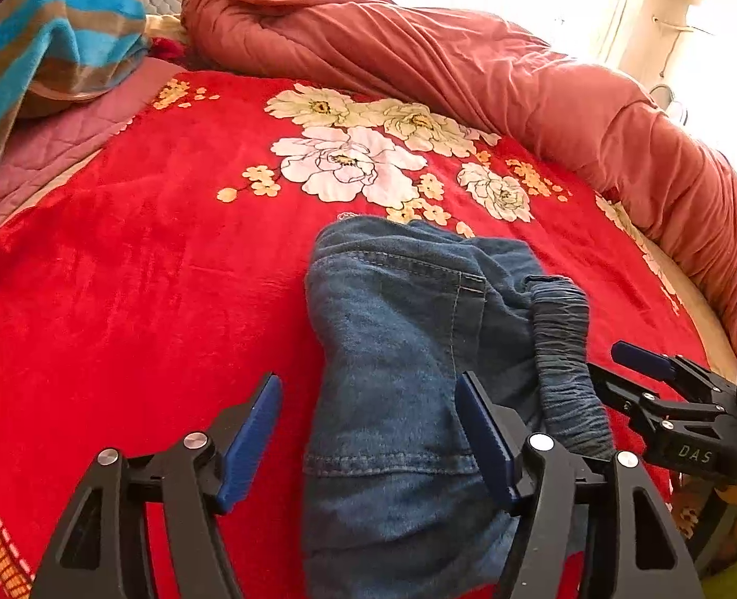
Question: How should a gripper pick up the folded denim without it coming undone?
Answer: Pinch all the layers together and lift slowly.

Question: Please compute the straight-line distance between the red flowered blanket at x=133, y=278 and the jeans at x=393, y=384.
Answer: approximately 0.174 metres

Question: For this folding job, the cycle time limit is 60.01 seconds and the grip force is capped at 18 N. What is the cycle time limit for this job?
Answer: The cycle time limit is 60.01 seconds.

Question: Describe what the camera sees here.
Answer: A folded pair of denim pants lies on a red blanket printed with pale flowers. Rumpled pinkish bedding runs along the back and right, and a striped cloth sits at the top left. Black gripper jaws reach in from the bottom, and another gripper is visible at the right.

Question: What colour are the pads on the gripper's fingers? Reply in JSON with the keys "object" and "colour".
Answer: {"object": "gripper finger pads", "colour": "blue"}

